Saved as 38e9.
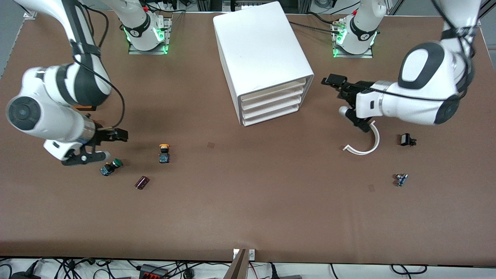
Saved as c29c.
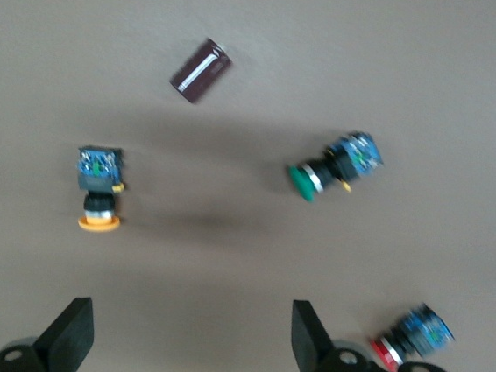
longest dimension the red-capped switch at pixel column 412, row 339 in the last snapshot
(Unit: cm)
~7.8cm

